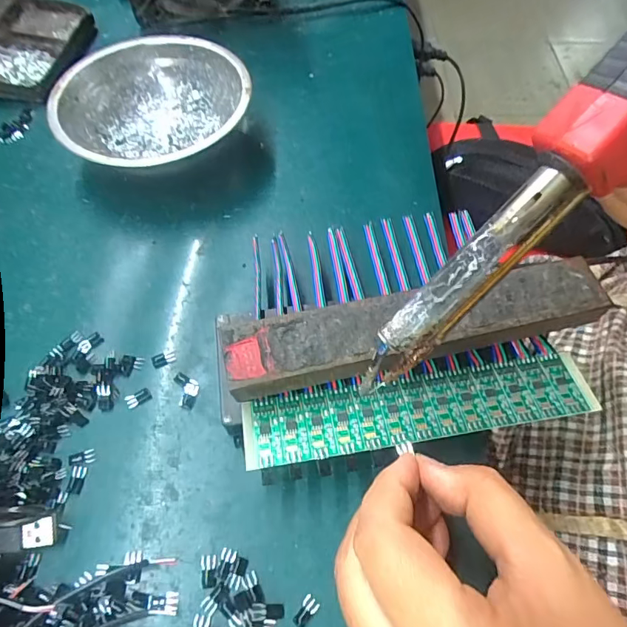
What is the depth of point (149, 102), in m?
0.29
